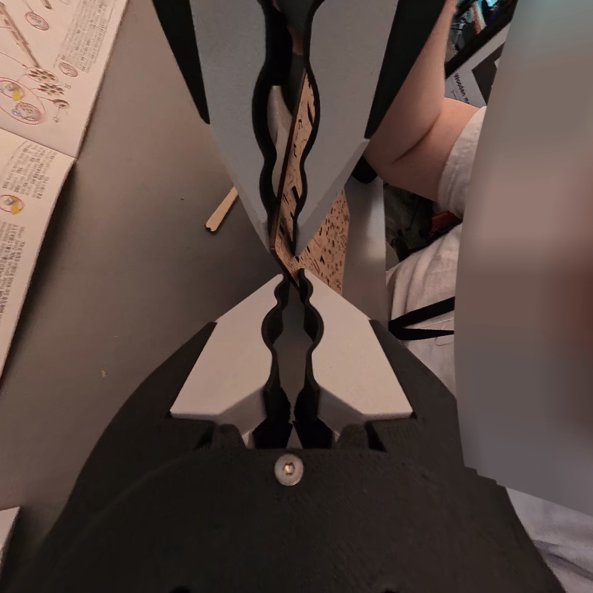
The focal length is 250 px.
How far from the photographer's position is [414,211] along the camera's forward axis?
2.034 meters

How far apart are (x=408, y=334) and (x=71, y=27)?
1.265 feet

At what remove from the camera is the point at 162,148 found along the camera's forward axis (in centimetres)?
18.8

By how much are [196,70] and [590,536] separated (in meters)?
0.369

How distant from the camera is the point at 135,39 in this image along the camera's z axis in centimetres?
18.9

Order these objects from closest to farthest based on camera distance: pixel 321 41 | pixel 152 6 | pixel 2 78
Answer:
pixel 321 41
pixel 2 78
pixel 152 6

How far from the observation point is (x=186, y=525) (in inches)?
1.70

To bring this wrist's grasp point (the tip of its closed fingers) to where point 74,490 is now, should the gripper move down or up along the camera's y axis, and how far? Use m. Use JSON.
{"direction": "down", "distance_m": 0.054}

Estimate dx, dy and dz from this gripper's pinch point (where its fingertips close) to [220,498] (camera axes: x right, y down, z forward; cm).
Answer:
(-1.4, 5.2, -10.6)

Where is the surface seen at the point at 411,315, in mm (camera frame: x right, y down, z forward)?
(143, 24, 308)

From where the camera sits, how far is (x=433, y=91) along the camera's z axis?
25.5 cm

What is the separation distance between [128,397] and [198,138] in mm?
203

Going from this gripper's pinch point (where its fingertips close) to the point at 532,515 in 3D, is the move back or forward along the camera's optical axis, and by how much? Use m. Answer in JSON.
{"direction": "forward", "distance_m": 0.051}

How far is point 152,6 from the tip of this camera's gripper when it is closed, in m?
0.255

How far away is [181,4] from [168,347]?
0.538 feet

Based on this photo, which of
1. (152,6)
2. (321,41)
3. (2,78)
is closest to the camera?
(321,41)

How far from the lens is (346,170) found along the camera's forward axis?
0.345ft

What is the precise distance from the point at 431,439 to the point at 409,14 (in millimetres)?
119

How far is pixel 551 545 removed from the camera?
0.196 m

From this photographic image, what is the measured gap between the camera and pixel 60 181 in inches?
5.35

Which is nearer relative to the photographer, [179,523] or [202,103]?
[179,523]

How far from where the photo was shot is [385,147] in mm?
304

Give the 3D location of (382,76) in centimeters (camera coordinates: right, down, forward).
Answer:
(2.9, -7.4, 8.4)

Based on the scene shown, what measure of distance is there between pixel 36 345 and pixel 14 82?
0.148m

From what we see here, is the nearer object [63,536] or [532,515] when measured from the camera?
[63,536]

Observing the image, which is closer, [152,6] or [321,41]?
[321,41]

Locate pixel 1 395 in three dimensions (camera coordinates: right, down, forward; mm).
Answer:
(-141, 47, 119)
